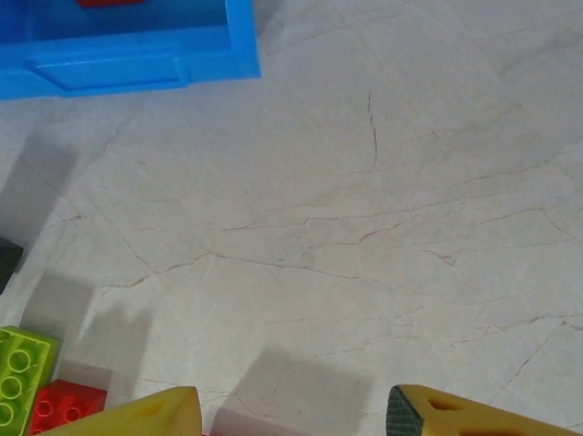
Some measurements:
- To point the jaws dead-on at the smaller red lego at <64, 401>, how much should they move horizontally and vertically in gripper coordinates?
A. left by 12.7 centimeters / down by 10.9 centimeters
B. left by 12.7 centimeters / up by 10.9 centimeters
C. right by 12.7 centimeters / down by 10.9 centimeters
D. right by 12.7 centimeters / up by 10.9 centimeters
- A. left by 12.7 centimeters / down by 10.9 centimeters
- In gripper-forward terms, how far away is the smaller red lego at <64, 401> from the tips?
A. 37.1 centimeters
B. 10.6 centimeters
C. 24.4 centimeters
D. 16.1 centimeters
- B. 10.6 centimeters
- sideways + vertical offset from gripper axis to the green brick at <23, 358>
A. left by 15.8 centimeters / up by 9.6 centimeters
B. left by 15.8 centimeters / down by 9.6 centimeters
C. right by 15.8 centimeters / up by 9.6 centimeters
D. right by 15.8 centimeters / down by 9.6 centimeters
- B. left by 15.8 centimeters / down by 9.6 centimeters
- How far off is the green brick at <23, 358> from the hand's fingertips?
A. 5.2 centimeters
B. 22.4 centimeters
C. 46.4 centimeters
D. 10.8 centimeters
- B. 22.4 centimeters
